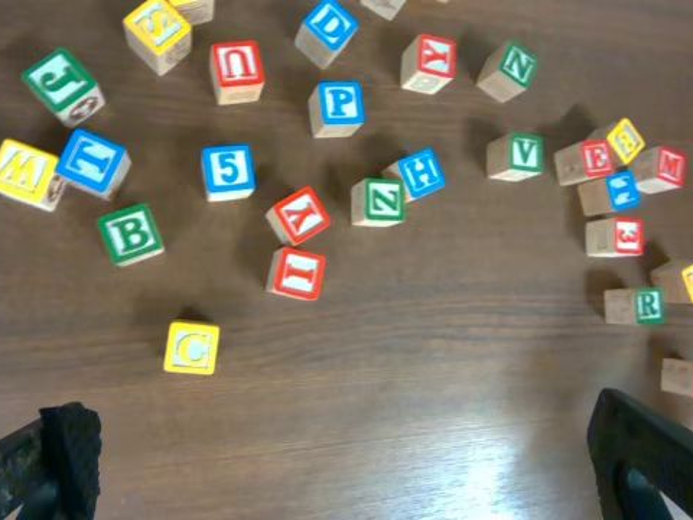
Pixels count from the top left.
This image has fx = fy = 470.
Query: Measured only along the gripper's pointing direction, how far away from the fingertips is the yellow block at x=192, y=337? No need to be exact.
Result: About 17 cm
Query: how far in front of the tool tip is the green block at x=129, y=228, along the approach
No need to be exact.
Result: About 19 cm
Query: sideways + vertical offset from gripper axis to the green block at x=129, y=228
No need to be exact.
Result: Left 12 cm, down 4 cm
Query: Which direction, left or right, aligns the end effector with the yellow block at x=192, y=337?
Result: Left
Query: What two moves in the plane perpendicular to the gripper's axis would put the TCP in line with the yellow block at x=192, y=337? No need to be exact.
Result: Left 8 cm, down 10 cm
